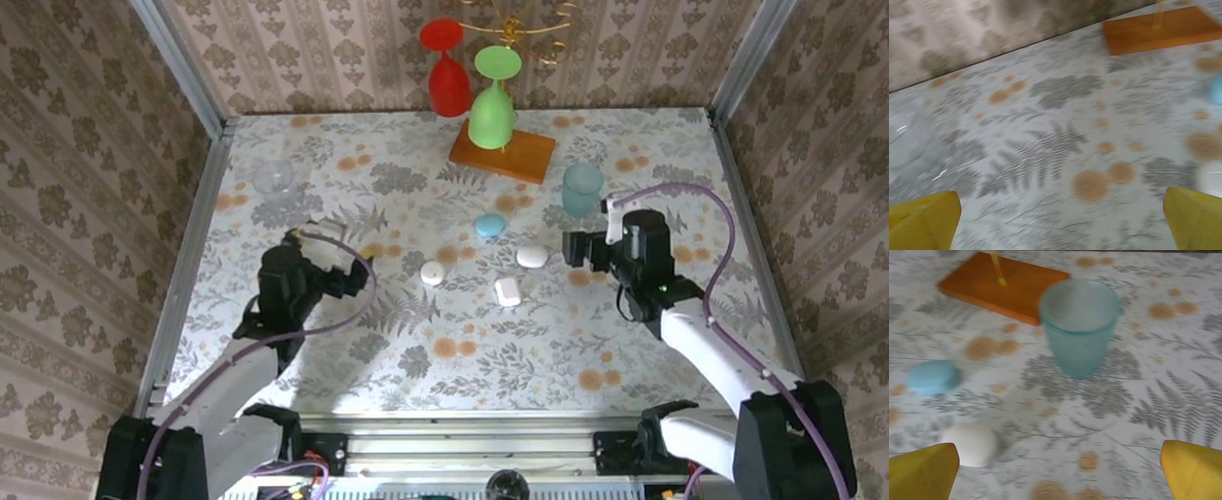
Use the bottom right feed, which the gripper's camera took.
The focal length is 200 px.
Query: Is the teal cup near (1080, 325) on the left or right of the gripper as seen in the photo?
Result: Should be right.
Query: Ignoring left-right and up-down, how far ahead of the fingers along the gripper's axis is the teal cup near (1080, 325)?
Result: 14.3 centimetres more.
